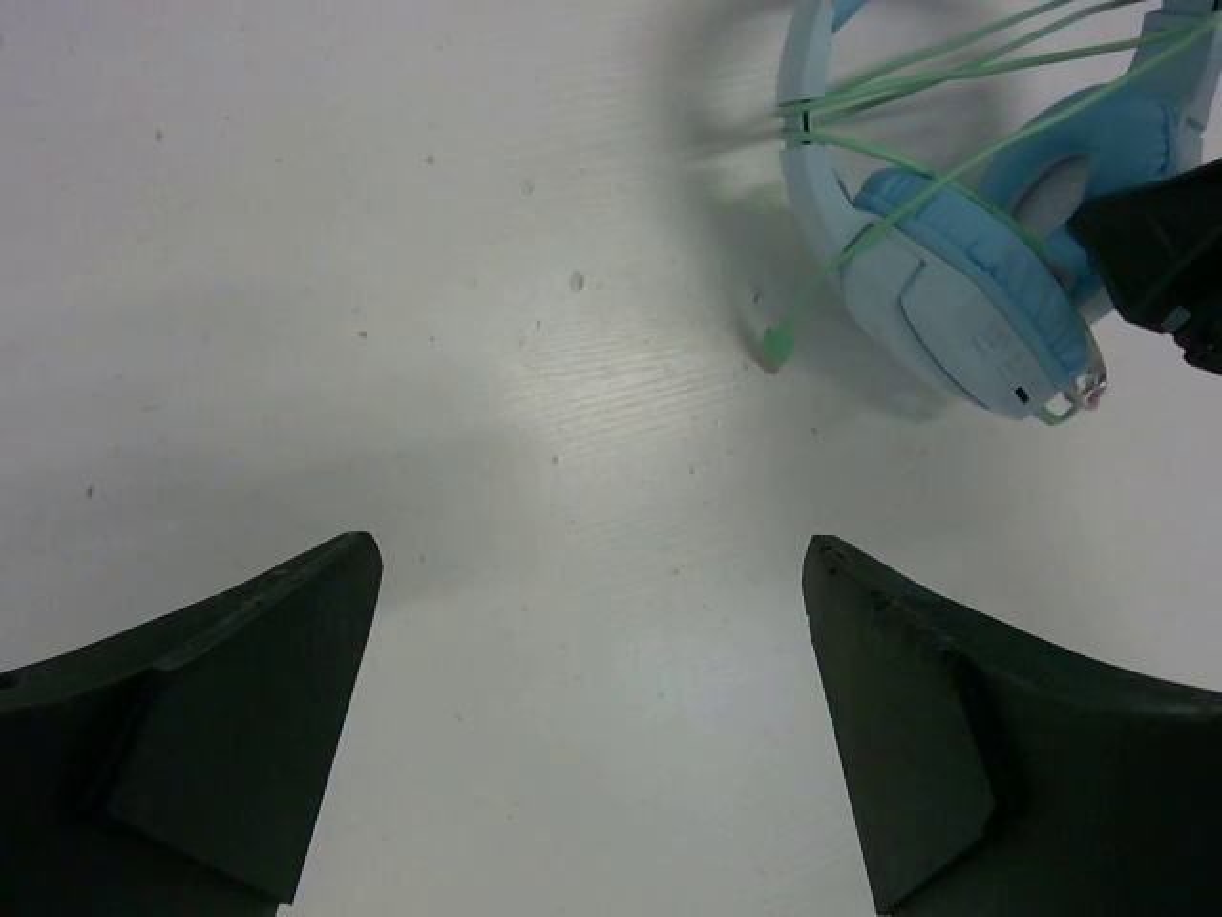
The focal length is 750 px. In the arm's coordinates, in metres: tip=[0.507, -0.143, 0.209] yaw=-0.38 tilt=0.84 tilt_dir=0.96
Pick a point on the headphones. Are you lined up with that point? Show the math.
Headphones: at (978, 300)
Where the gripper would land if lowered vertically: (491, 464)
Error right in the image: about 0.168 m
Error up in the image: about 0.064 m
Image right, in the arm's axes = (cos(yaw), sin(yaw)) = (cos(-0.38), sin(-0.38)) = (0.929, -0.371)
Image up, in the arm's axes = (-sin(yaw), cos(yaw)) = (0.371, 0.929)
Move = error right * image right + error up * image up = 0.168 * (0.929, -0.371) + 0.064 * (0.371, 0.929) = (0.180, -0.003) m
Target = tip + move = (0.507, -0.143) + (0.180, -0.003) = (0.687, -0.146) m
Distance to move = sqrt(0.180^2 + (-0.003)^2) = 0.180 m
Lined up (within 0.02 m)? 0.180 >= 0.02, so no
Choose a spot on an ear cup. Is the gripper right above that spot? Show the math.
Ear cup: at (948, 224)
Where the gripper would land if lowered vertically: (491, 464)
Error right in the image: about 0.153 m
Error up in the image: about 0.090 m
Image right, in the arm's axes = (cos(yaw), sin(yaw)) = (cos(-0.38), sin(-0.38)) = (0.929, -0.371)
Image up, in the arm's axes = (-sin(yaw), cos(yaw)) = (0.371, 0.929)
Move = error right * image right + error up * image up = 0.153 * (0.929, -0.371) + 0.090 * (0.371, 0.929) = (0.176, 0.027) m
Target = tip + move = (0.507, -0.143) + (0.176, 0.027) = (0.683, -0.116) m
Distance to move = sqrt(0.176^2 + 0.027^2) = 0.178 m
Lined up (within 0.02 m)? 0.178 >= 0.02, so no
